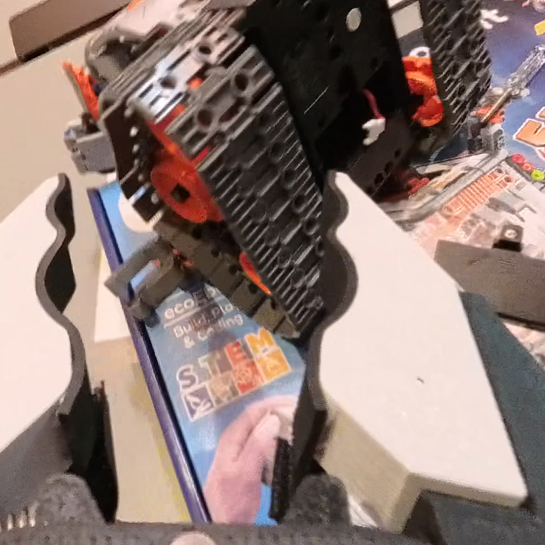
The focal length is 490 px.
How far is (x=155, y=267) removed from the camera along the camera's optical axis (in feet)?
0.801

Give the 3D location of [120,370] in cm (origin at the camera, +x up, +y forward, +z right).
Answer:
(-5.7, 28.8, -9.3)

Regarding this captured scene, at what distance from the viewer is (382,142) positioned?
0.699 ft

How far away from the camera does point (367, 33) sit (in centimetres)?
18.3

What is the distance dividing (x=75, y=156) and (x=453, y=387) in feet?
0.579

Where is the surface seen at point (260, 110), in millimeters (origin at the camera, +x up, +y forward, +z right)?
(48, 141, -5)

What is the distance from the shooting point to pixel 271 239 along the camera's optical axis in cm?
16.8

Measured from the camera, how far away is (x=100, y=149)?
0.191 meters

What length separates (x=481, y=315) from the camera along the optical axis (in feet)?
0.301

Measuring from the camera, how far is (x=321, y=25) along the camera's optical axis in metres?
0.164

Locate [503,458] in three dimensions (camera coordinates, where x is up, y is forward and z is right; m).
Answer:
(-0.023, 0.071, 0.028)

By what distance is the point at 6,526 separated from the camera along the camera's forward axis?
6.4 cm

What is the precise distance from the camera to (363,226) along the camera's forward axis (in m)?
0.111
